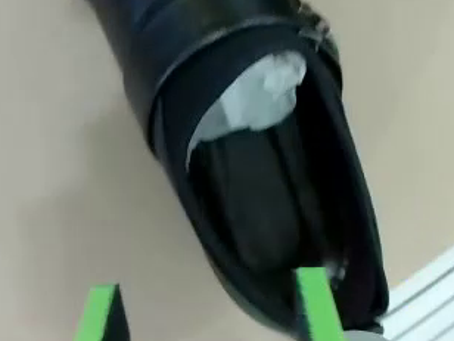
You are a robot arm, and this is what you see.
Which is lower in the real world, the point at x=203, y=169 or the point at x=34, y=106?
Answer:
The point at x=34, y=106 is lower.
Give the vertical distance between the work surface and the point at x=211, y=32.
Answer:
It's 9.3 cm up.
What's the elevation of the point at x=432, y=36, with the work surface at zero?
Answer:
Its height is 0.0 cm.
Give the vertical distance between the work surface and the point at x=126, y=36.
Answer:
It's 6.9 cm up.
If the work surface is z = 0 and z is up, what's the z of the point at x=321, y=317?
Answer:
It's 14.6 cm up.
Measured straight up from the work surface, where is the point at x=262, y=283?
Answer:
Its height is 8.2 cm.
